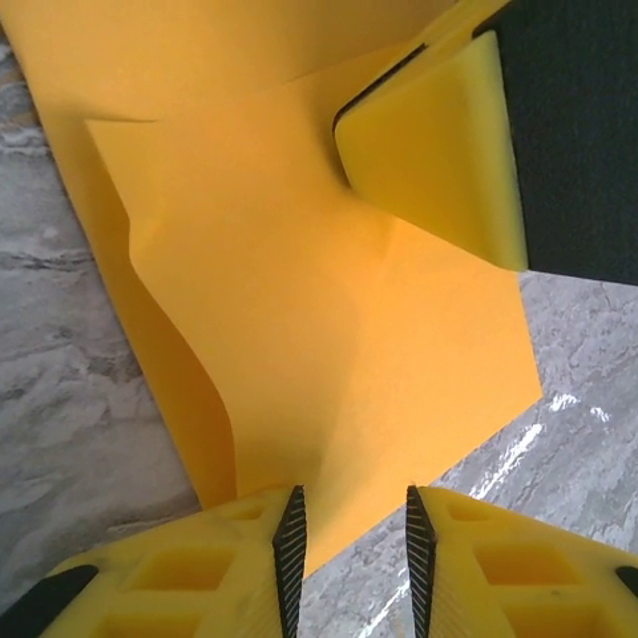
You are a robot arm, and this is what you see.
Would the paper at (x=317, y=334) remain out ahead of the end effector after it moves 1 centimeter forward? Yep.
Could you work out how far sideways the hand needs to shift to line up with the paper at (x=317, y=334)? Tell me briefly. Close to 0.8 centimeters to the left.
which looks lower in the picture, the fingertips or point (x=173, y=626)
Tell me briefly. In the picture, point (x=173, y=626) appears lower than the fingertips.
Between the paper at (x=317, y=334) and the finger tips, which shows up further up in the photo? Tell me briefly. In the photo, the paper at (x=317, y=334) appears further up.
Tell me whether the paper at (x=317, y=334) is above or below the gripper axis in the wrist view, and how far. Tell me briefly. Estimate: 2.5 centimeters up.
